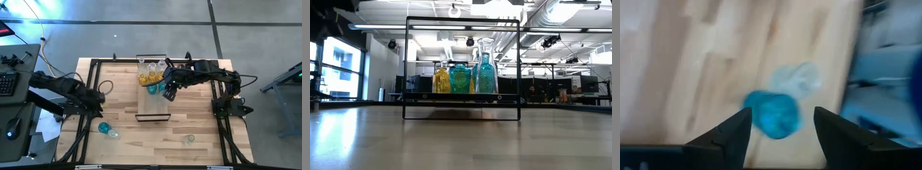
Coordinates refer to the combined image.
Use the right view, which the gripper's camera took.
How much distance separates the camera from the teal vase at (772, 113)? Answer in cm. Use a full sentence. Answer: The camera sees the teal vase at (772, 113) at a depth of 20.5 cm.
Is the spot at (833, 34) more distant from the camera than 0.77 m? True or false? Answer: False
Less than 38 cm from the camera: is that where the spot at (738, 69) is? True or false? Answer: True
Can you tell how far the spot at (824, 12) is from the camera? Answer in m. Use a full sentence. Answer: From the lens, the spot at (824, 12) is about 0.350 m away.
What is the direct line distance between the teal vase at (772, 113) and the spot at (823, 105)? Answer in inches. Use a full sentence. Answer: Measured in 3D, the distance from the teal vase at (772, 113) to the spot at (823, 105) is 7.9 in.
